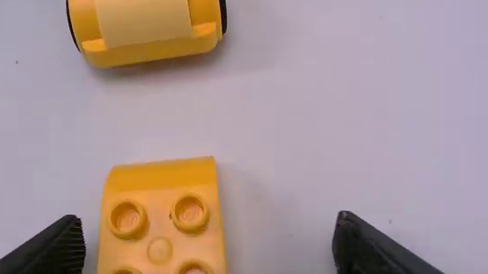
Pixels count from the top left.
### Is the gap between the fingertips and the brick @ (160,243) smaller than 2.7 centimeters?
yep

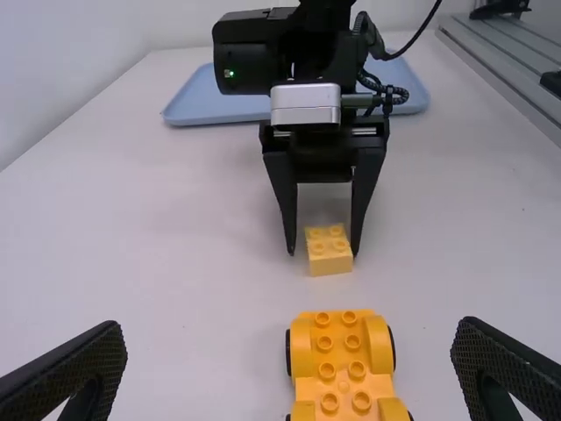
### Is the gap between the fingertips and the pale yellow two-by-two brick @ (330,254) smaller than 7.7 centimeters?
nope

